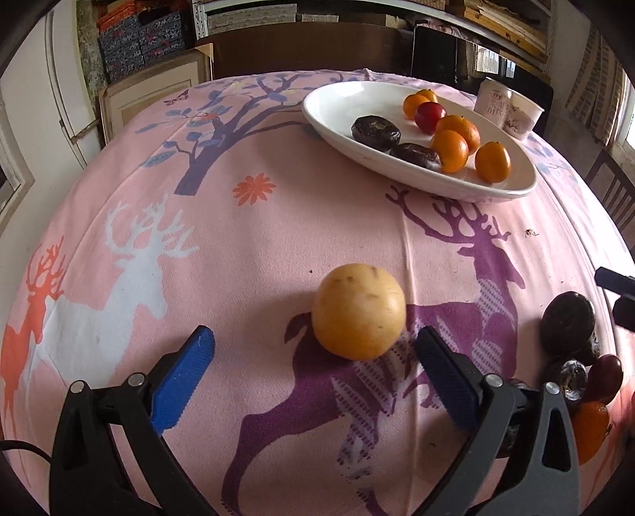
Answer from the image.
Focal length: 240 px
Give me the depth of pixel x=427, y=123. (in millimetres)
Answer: 213
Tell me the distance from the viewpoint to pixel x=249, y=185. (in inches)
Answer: 6.9
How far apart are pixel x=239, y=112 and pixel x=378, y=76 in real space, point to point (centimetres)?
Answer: 33.8
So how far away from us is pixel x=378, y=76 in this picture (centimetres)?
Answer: 40.3
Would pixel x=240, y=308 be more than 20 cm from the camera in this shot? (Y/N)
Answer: N
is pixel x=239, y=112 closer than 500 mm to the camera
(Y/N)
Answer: Y
